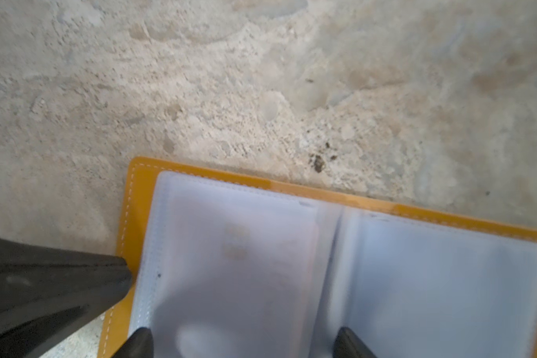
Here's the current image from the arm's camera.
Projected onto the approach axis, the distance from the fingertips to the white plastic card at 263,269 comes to 1.2 centimeters.
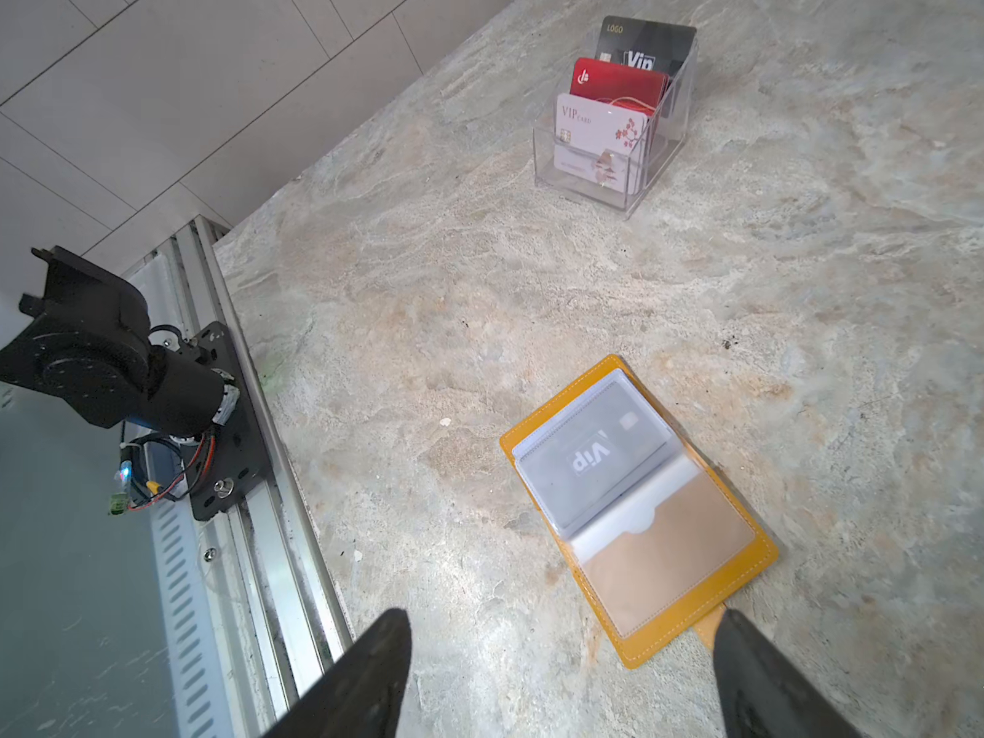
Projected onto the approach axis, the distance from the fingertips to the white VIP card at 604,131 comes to 33.7 centimeters.
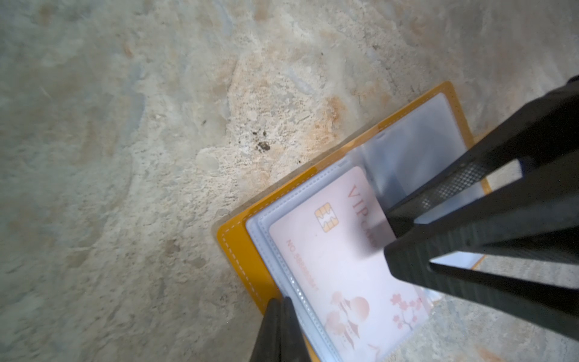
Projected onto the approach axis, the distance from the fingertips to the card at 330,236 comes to 1.8 centimeters.
